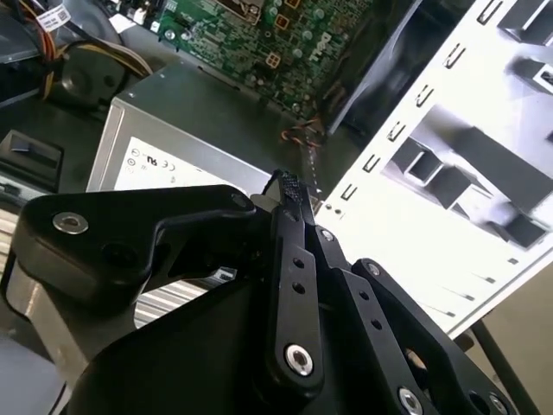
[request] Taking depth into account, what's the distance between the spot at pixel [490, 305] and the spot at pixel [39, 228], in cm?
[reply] 58.9
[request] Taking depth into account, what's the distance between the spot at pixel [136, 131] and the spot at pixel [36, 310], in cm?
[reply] 15.5
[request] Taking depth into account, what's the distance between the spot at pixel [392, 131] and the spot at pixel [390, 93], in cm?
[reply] 2.2
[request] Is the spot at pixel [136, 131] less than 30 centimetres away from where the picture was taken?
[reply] Yes.
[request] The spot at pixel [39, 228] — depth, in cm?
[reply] 6.6
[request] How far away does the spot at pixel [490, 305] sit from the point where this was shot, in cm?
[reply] 50.4
